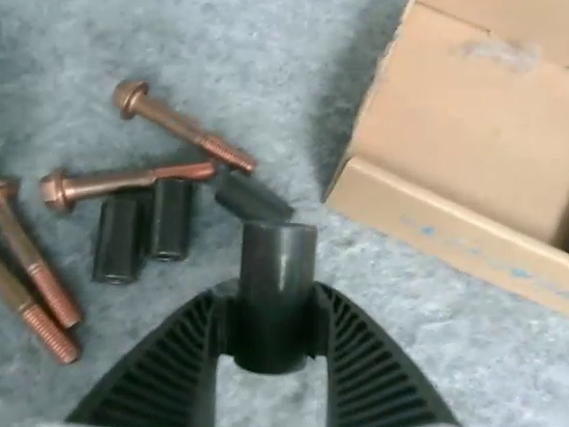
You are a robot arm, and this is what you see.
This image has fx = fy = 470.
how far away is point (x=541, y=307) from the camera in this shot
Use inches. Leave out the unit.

8.9

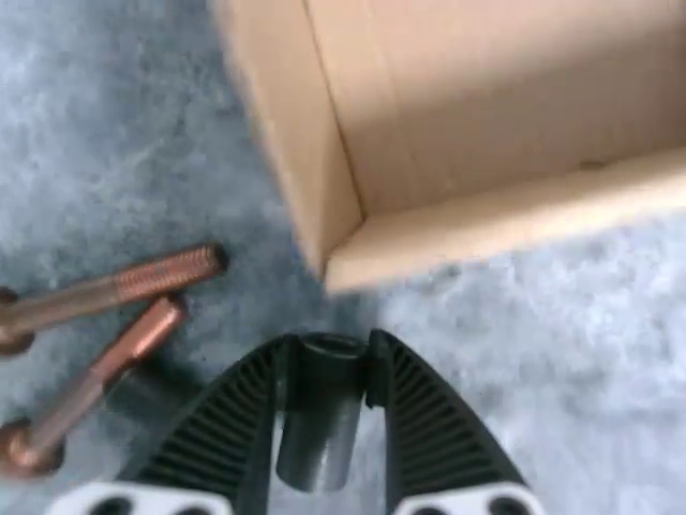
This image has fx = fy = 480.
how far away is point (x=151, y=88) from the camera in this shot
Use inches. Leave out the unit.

5.2

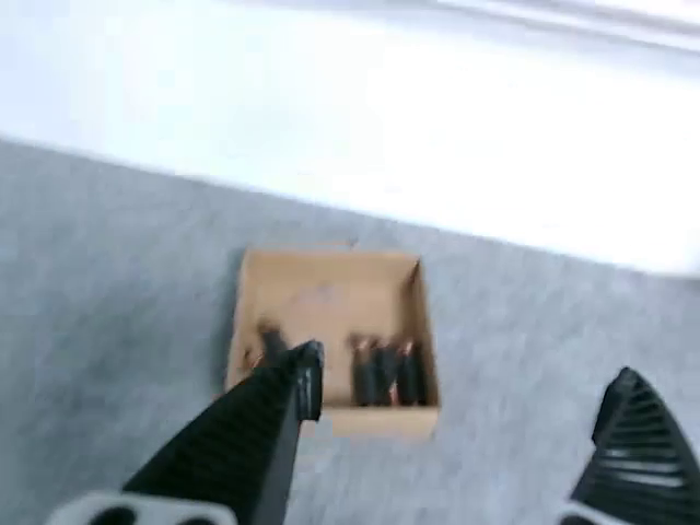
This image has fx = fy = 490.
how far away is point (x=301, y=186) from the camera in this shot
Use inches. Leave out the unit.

21.1

